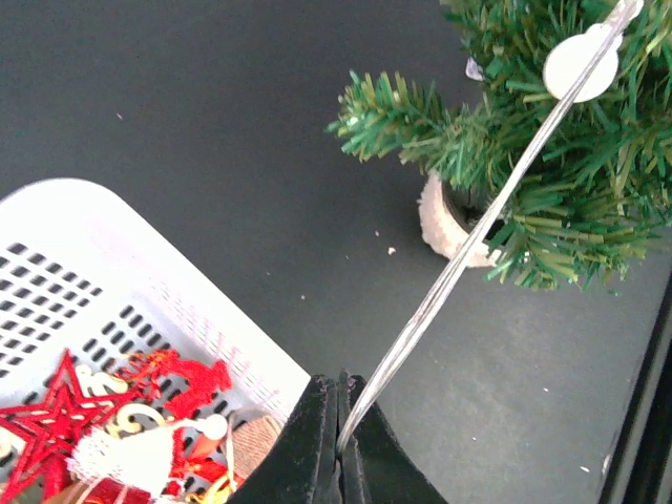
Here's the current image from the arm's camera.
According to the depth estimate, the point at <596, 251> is 6.4 inches from the camera.
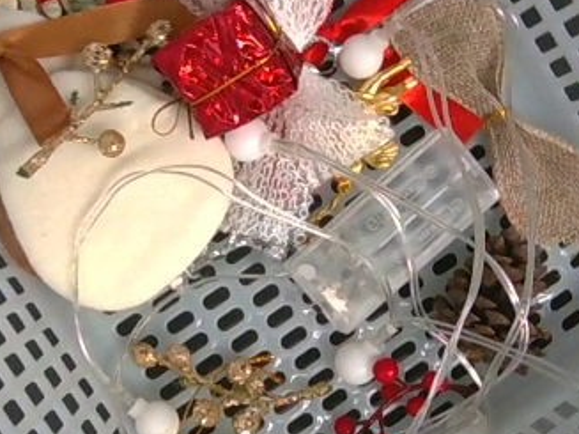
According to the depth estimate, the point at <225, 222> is 9.6 inches from the camera.
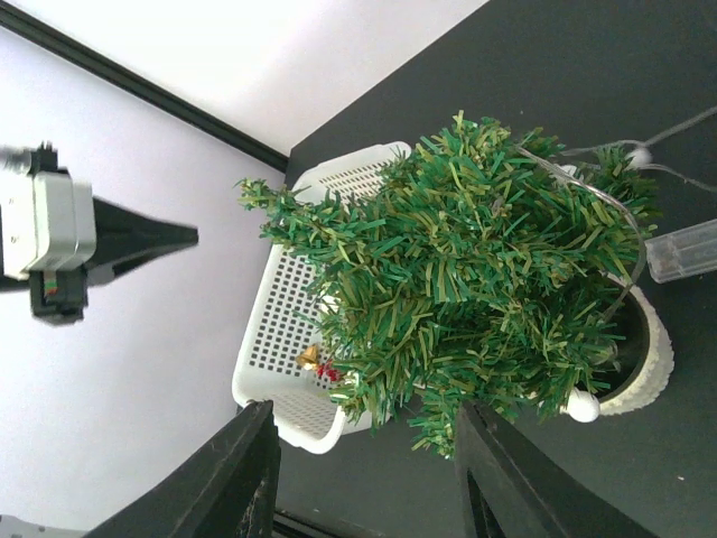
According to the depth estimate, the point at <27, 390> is 26.4 inches from the camera.
